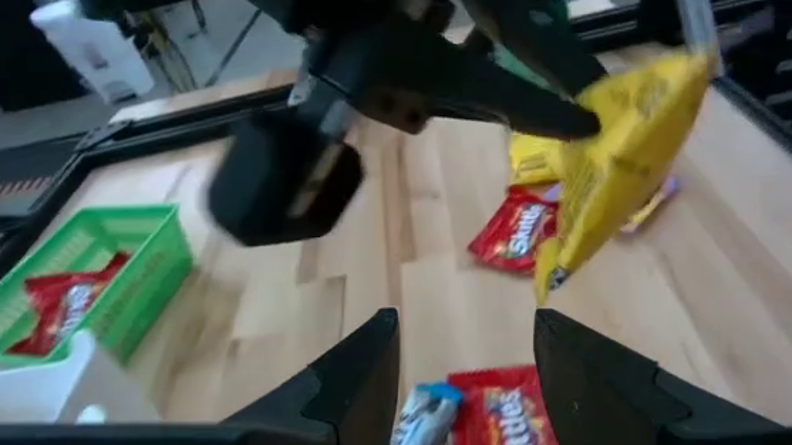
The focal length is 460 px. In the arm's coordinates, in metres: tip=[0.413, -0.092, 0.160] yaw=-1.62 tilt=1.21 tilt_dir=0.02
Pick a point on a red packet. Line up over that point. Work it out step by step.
Red packet: pixel (505, 435)
Going straight down, the gripper lands: below the image
Error right in the image ≈ 0.005 m
Error up in the image ≈ 0.047 m
Image right, in the arm's axes = (cos(yaw), sin(yaw)) = (cos(-1.62), sin(-1.62)) = (-0.049, -0.999)
Image up, in the arm's axes = (-sin(yaw), cos(yaw)) = (0.999, -0.049)
Move = error right * image right + error up * image up = 0.005 * (-0.049, -0.999) + 0.047 * (0.999, -0.049) = (0.047, -0.007) m
Target = tip + move = (0.413, -0.092) + (0.047, -0.007) = (0.460, -0.099) m
Length of the move = sqrt(0.047^2 + (-0.007)^2) = 0.048 m
Lined up before moving (within 0.02 m)? 0.048 >= 0.02, so no
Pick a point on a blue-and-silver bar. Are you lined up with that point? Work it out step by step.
Blue-and-silver bar: pixel (421, 431)
Going straight down, the gripper lands: below the image
Error right in the image ≈ -0.038 m
Error up in the image ≈ 0.049 m
Image right, in the arm's axes = (cos(yaw), sin(yaw)) = (cos(-1.62), sin(-1.62)) = (-0.049, -0.999)
Image up, in the arm's axes = (-sin(yaw), cos(yaw)) = (0.999, -0.049)
Move = error right * image right + error up * image up = -0.038 * (-0.049, -0.999) + 0.049 * (0.999, -0.049) = (0.051, 0.036) m
Target = tip + move = (0.413, -0.092) + (0.051, 0.036) = (0.464, -0.056) m
Length of the move = sqrt(0.051^2 + 0.036^2) = 0.062 m
Lined up (within 0.02 m)? 0.062 >= 0.02, so no
